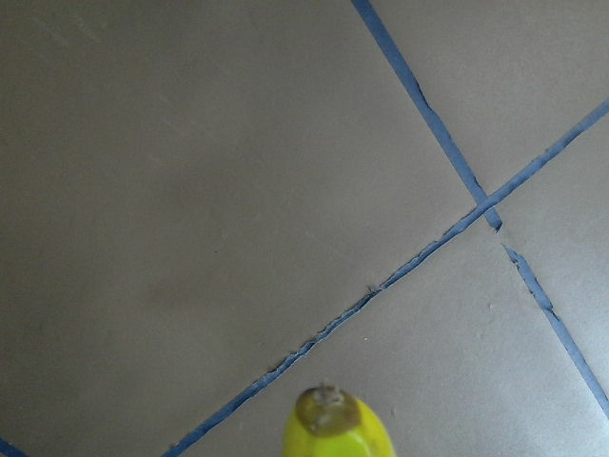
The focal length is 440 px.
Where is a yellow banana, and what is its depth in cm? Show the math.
Position in the image: (330, 423)
Edges: (287, 420), (381, 420)
Span in pixels = 381 − 287 = 94 px
True span ≈ 4.1 cm
Depth = focal length × true span / span in pixels = 440 × 4.1 / 94 = 19.2 cm
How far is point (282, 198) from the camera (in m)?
0.314
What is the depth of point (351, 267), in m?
0.341
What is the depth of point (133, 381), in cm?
33.1
